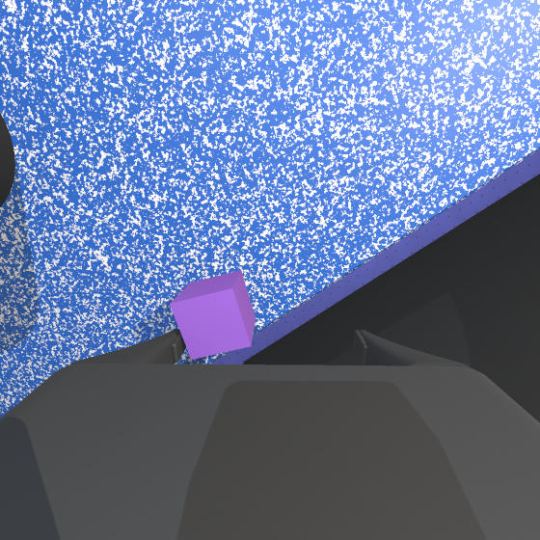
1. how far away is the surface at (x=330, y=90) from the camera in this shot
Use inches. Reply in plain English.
The range from the camera to the surface at (x=330, y=90) is 5.0in.
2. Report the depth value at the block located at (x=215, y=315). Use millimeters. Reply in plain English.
The range from the camera to the block located at (x=215, y=315) is 126mm.
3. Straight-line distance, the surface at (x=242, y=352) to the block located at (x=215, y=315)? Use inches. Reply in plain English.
Measured in 3D, the distance from the surface at (x=242, y=352) to the block located at (x=215, y=315) is 33.9in.
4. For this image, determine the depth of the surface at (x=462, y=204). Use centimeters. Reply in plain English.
Seen from the camera, the surface at (x=462, y=204) lies at a depth of 78.9cm.
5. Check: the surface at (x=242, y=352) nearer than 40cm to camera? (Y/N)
N
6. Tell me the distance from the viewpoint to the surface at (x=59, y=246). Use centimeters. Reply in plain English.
The distance from the camera to the surface at (x=59, y=246) is 15.1cm.
